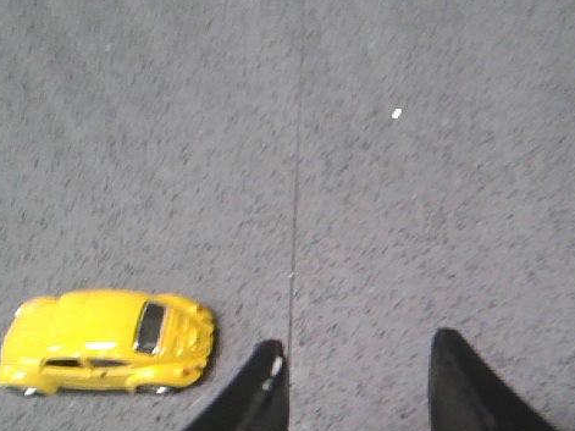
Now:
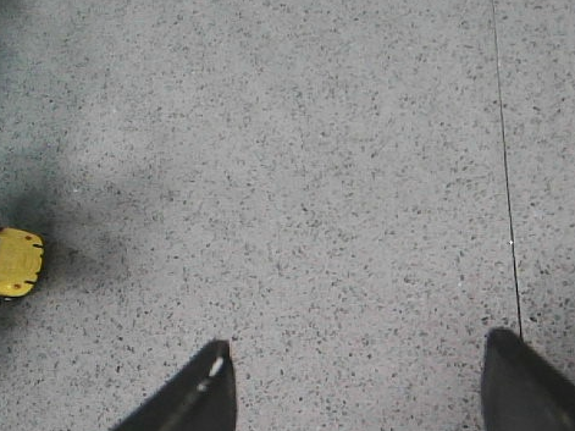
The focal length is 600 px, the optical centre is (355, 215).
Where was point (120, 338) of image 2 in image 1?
out of view
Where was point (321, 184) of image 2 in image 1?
[118, 221]
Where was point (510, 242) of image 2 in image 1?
[290, 274]
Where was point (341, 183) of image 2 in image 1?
[137, 220]
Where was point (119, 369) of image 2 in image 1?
out of view
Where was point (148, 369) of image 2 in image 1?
out of view
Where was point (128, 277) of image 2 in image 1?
out of view
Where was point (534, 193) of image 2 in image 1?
[316, 231]
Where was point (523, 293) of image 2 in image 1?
[294, 320]
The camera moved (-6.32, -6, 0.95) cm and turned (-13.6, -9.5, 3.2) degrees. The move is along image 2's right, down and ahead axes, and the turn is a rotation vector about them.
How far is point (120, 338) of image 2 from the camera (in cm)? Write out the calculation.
Match in image 1: out of view, so can't triangulate
Estimated depth ≈ 37.0 cm
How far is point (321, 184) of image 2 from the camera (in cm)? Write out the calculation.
Match in image 1: (118, 221)
Lens distortion: small
With the camera's turn undone = (118, 221) rotated by (13.6, 9.5, -3.2) degrees = (220, 90)
Shift in x = 220 − 321 = -101 px
Pixels from centre = 220 − 355 = -135 px
Depth = (focal length × move right − pixels from centre × move ahead) ÷ shift = (600 × (-6.32) − (-135) × 0.95) ÷ (-101) = (-3792 − (-128.25)) ÷ (-101) = -3663.75 ÷ (-101) = 36.3 cm
